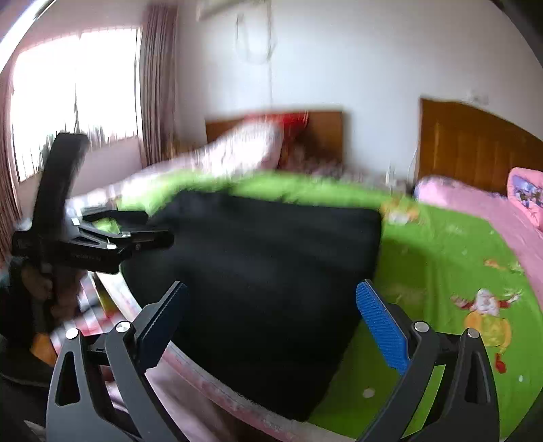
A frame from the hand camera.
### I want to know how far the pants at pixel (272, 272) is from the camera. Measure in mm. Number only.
166

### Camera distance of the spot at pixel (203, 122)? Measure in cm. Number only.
211.0

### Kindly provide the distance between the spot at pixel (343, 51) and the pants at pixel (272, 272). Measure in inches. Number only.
71.4

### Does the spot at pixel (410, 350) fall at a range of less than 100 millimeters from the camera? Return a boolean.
True

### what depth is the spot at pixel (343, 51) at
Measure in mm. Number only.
1159

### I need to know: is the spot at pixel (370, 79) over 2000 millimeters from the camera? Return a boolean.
False

